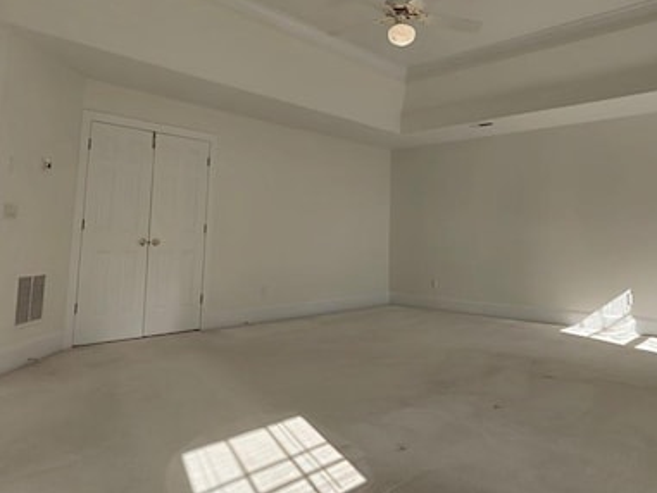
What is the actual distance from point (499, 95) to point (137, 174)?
168 inches

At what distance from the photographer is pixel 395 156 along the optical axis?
7766 millimetres

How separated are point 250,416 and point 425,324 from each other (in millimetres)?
3387

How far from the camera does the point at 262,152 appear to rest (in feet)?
20.1

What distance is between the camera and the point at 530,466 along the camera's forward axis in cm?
229

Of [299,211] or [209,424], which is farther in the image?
[299,211]

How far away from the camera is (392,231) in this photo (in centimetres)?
782

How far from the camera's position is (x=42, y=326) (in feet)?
14.6

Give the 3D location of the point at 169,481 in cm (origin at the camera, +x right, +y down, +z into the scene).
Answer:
(-67, 100, 226)

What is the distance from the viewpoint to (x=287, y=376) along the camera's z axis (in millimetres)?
3828

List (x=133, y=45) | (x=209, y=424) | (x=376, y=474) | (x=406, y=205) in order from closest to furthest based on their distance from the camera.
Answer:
(x=376, y=474)
(x=209, y=424)
(x=133, y=45)
(x=406, y=205)

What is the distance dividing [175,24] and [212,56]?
431 mm

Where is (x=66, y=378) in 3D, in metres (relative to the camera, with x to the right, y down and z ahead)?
(-1.92, 0.94, 3.84)

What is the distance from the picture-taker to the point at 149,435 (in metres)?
2.78

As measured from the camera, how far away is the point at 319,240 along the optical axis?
22.3ft

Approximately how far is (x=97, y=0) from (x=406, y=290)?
566 centimetres

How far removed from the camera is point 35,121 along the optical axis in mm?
4031

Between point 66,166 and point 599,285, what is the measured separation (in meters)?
5.94

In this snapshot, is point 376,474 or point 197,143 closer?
point 376,474

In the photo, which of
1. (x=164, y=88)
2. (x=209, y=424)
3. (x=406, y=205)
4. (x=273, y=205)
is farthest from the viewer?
(x=406, y=205)

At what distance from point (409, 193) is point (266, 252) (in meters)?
2.69

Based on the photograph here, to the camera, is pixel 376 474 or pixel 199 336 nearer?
pixel 376 474

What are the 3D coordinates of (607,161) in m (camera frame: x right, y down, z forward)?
(3.47, -1.07, 5.41)
